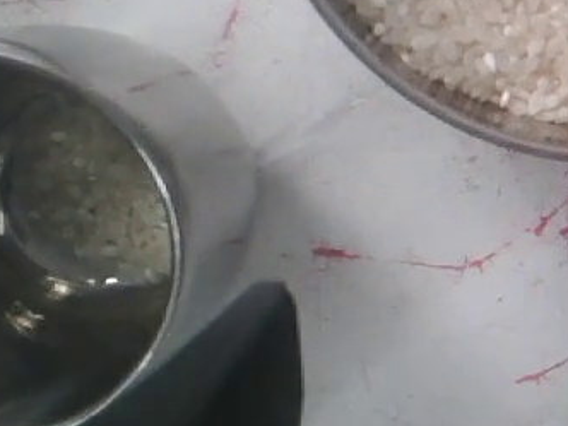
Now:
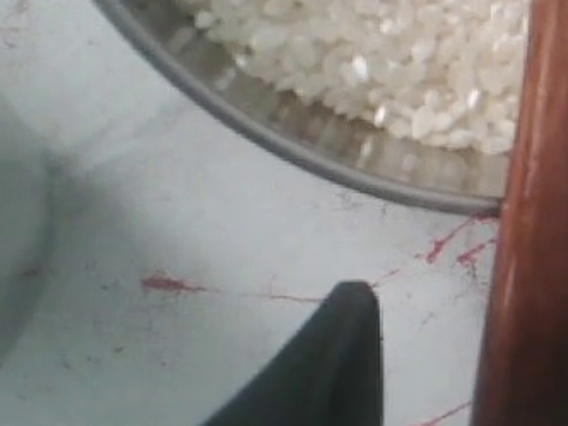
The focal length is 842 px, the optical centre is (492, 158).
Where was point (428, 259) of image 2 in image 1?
[536, 232]
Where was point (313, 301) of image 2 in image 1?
[444, 268]
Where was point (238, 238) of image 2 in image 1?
[385, 215]
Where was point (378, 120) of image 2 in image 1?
[503, 102]
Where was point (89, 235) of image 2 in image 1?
[272, 212]
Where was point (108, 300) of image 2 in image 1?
[286, 265]
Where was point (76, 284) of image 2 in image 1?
[262, 252]
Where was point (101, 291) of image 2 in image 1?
[281, 258]
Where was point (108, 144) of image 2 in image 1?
[287, 141]
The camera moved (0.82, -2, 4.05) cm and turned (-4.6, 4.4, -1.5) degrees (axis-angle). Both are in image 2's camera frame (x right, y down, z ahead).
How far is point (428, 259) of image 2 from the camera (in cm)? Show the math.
Same point in image 1: (536, 232)
Lens distortion: small
Without the rotation = (536, 232) rotated by (4.6, -4.4, 1.5) degrees = (470, 164)
Parallax in y = 164 - 259 = -95 px
Pixels from centre = 164 - 158 = 6 px
Depth = (focal length * move down - pixels from centre * move ahead) / parallax = (842 * (-2) - 6 * 4.05) / (-95) = (-1684 - 24.3) / (-95) = -1708.3 / (-95) = 18.0 cm
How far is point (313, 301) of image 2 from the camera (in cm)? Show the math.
Same point in image 1: (444, 268)
Lens distortion: small
Without the rotation = (444, 268) rotated by (4.6, -4.4, 1.5) degrees = (377, 198)
Parallax in y = 198 - 301 = -103 px
Pixels from centre = 198 - 158 = 40 px
Depth = (focal length * move down - pixels from centre * move ahead) / parallax = (842 * (-2) - 40 * 4.05) / (-103) = (-1684 - 162) / (-103) = -1846 / (-103) = 17.9 cm
